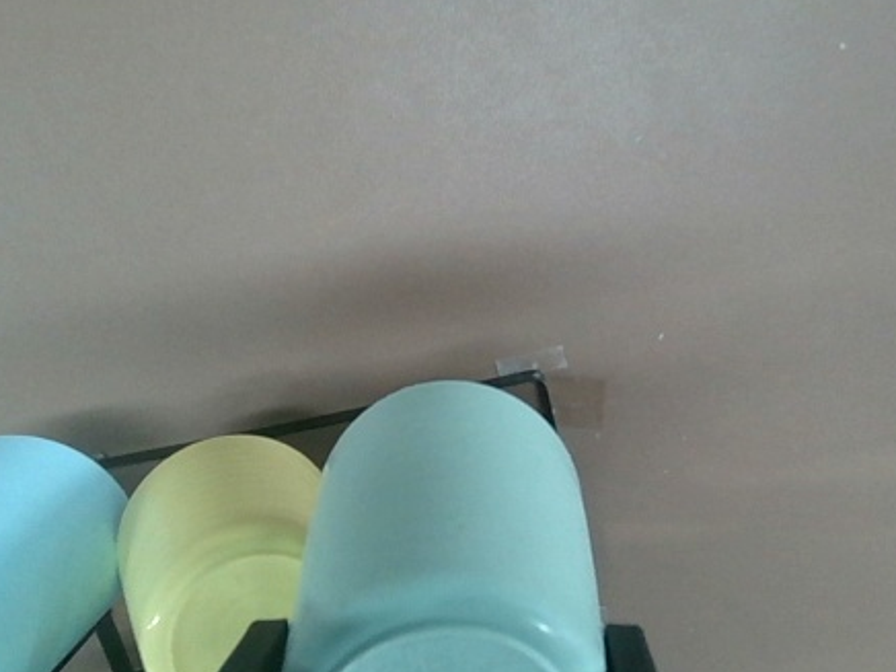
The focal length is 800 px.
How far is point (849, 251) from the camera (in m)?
0.34
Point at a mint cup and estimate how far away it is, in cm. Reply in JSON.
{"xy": [438, 648], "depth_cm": 12.5}
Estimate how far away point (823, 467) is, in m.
0.37
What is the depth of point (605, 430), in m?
0.36
